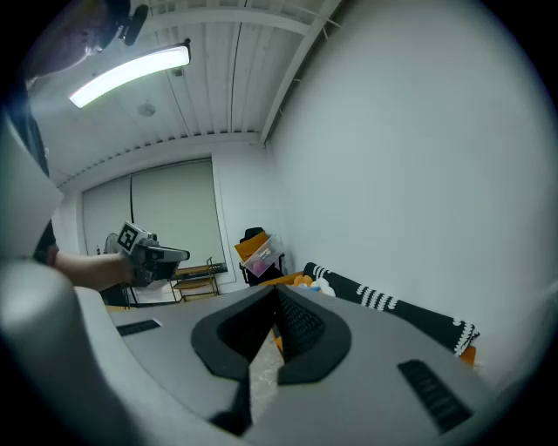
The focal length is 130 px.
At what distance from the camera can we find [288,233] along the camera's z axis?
2115mm

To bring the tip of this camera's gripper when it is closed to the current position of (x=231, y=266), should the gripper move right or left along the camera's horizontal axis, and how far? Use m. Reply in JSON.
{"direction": "left", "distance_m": 0.809}

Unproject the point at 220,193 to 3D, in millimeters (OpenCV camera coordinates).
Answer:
(-1010, -467, 2139)

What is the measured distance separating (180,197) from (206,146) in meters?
1.033

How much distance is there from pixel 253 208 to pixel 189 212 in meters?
1.174

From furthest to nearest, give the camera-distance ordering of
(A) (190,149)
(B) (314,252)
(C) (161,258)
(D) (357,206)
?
(A) (190,149) > (B) (314,252) > (D) (357,206) > (C) (161,258)

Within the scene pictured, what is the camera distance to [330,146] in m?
0.955

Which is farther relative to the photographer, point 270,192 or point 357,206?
point 270,192

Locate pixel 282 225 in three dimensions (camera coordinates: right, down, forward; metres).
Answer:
(0.062, 0.079, 2.298)

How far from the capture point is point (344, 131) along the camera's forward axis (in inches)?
31.05

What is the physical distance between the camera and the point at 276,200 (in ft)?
7.627

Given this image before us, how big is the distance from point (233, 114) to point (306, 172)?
60.99 inches

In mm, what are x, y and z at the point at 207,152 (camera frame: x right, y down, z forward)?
(-1294, -1233, 2054)

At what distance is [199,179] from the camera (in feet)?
7.123

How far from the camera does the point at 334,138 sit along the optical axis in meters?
0.898

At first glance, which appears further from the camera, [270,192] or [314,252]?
[270,192]

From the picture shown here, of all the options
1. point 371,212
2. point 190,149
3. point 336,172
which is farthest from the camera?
point 190,149

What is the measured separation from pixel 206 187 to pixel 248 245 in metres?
1.323

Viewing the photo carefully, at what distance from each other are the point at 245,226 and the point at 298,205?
105.7cm

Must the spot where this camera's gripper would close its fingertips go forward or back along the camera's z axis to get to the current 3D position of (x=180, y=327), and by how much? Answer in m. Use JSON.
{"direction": "back", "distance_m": 0.067}

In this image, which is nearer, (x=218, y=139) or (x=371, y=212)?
(x=371, y=212)

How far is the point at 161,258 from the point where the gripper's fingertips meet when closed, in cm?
29.5

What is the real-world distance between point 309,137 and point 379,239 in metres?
1.144

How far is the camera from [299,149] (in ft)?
4.627

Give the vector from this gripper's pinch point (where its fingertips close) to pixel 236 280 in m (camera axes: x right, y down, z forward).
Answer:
(-0.736, 1.020, 2.049)

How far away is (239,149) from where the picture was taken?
2238 millimetres

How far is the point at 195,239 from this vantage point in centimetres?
210.7
